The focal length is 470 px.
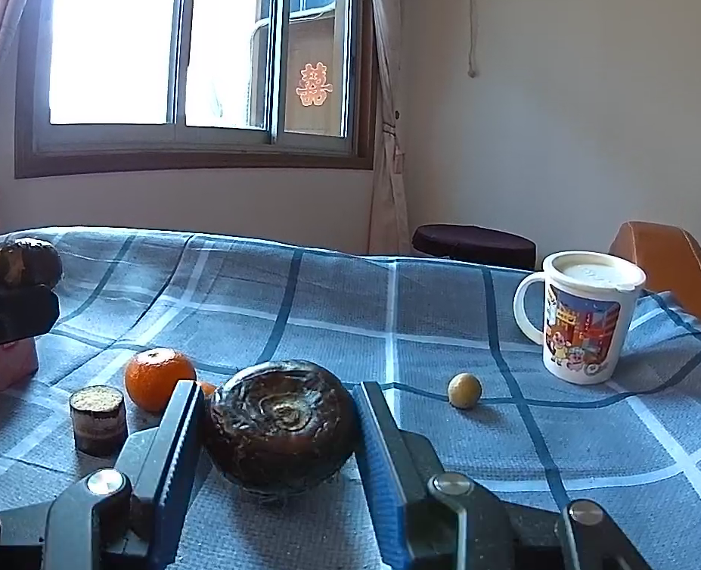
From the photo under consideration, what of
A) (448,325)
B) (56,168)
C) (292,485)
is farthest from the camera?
(56,168)

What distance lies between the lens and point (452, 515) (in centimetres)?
7.4

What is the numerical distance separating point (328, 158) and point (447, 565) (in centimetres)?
223.2

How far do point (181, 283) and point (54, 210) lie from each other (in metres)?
0.983

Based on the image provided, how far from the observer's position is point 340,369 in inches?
14.56

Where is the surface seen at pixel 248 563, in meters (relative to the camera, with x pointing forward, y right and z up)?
(0.173, -0.040, -0.122)

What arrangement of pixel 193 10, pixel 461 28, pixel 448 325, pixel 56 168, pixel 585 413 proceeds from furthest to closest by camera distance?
pixel 461 28
pixel 193 10
pixel 56 168
pixel 448 325
pixel 585 413

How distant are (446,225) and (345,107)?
32.13 inches

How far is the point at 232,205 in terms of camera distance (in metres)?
1.753

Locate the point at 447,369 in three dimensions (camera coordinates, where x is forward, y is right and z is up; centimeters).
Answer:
(38.8, 8.4, -7.2)

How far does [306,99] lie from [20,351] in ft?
6.985

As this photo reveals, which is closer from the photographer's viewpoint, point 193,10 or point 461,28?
point 193,10

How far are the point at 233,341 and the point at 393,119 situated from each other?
2.278m

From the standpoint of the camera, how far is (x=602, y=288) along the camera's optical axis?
1.101ft

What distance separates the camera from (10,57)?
900 millimetres

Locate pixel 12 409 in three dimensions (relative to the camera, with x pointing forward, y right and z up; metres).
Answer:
(0.238, -0.218, -0.085)

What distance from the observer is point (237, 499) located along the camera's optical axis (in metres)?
0.213

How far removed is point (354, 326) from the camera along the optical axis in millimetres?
446

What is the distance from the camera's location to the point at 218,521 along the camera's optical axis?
0.643 feet

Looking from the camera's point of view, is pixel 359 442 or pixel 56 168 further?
pixel 56 168

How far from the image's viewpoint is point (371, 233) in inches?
102.04

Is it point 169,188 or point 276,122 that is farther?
point 276,122

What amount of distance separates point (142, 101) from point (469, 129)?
1.757 m
